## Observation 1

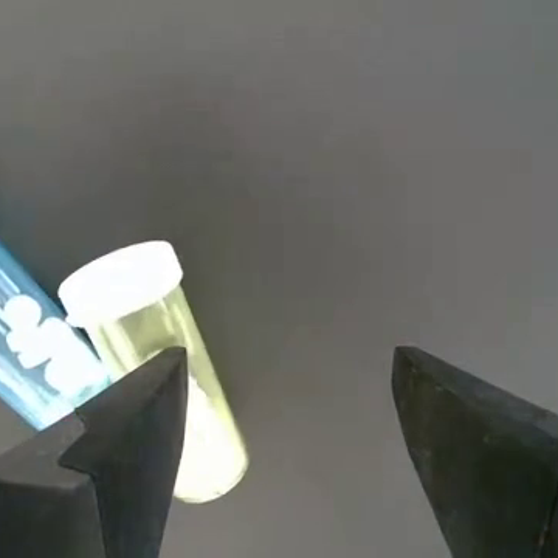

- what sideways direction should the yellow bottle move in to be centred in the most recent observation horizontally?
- right
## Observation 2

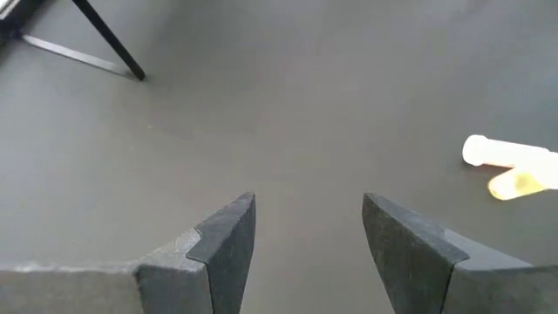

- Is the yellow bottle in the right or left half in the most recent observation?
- right
